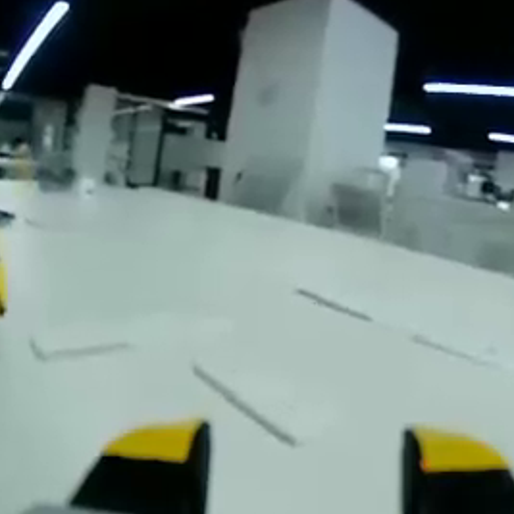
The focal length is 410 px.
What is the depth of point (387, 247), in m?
0.93
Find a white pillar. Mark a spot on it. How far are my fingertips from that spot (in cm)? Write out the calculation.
Where the fingertips would meet: pixel (330, 398), depth ≈ 12.8 cm
White pillar: pixel (312, 93), depth ≈ 302.2 cm
Forward = object depth - fingertip depth = 302.2 - 12.8 = 289.4 cm
Right of the fingertips ≈ 11.1 cm
Down from the fingertips ≈ -114.4 cm
Straight-line distance = sqrt(forward^2 + right^2 + down^2) = sqrt(289.4^2 + 11.1^2 + (-114.4)^2) = 311.4 cm
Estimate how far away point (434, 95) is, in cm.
467.6
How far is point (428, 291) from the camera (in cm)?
58.2
